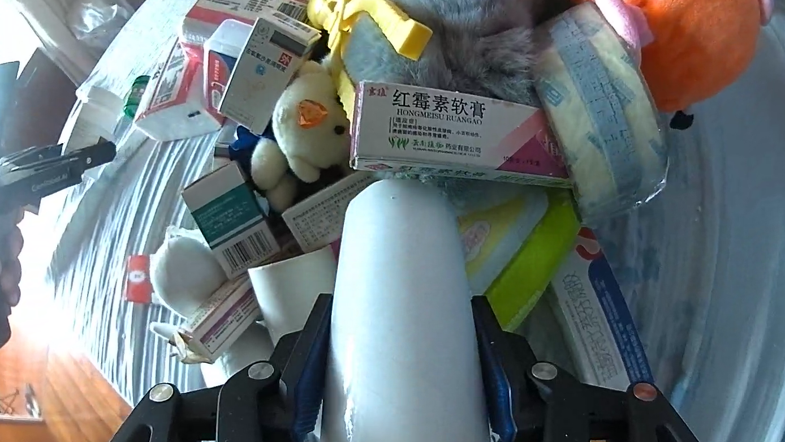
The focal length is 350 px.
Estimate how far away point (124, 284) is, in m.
0.255
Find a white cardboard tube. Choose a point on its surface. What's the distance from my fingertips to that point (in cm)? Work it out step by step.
Where the fingertips would meet: at (406, 310), depth: about 12.9 cm
White cardboard tube: at (405, 417), depth: about 7.3 cm
Forward = object depth - fingertip depth = 7.3 - 12.9 = -5.6 cm
Right of the fingertips: about -0.1 cm
Down from the fingertips: about 1.2 cm
Total distance = sqrt(forward^2 + right^2 + down^2) = sqrt((-5.6)^2 + (-0.1)^2 + 1.2^2) = 5.7 cm
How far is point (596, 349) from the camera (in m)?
0.166
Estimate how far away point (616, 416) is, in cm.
6.0
